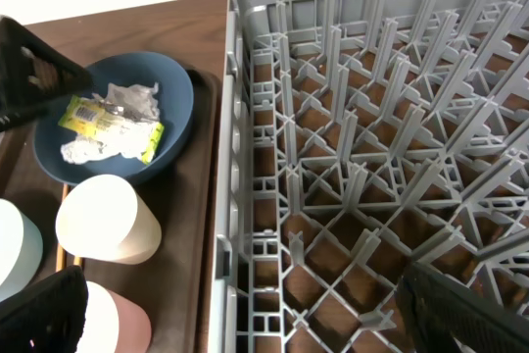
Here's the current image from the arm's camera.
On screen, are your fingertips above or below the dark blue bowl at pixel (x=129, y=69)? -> below
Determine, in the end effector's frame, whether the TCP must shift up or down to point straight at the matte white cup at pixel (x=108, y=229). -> down
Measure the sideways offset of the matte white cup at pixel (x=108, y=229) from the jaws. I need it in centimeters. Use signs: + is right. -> -10.9
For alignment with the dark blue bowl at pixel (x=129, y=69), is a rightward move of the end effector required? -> no
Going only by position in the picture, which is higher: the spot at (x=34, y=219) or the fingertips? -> the spot at (x=34, y=219)
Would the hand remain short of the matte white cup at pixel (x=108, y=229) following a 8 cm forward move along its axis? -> yes
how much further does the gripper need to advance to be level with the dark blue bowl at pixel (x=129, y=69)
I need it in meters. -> 0.366
